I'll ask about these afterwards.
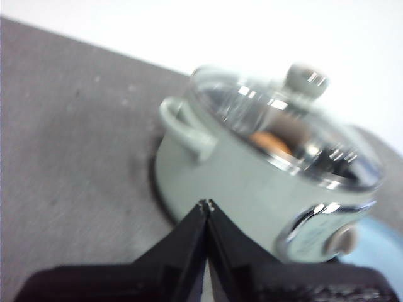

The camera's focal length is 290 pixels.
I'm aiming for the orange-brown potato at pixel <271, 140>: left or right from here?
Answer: right
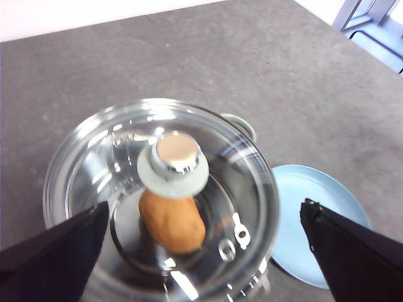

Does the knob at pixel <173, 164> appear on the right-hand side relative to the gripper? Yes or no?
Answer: no
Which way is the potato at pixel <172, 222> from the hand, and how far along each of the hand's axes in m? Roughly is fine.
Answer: 0.04 meters to the left / 0.11 meters down / 0.15 meters forward
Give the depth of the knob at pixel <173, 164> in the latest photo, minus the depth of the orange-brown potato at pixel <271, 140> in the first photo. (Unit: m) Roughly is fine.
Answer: -0.10 meters
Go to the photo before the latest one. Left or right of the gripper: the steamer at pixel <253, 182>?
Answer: right
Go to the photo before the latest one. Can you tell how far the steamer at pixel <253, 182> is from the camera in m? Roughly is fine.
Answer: 0.24 meters
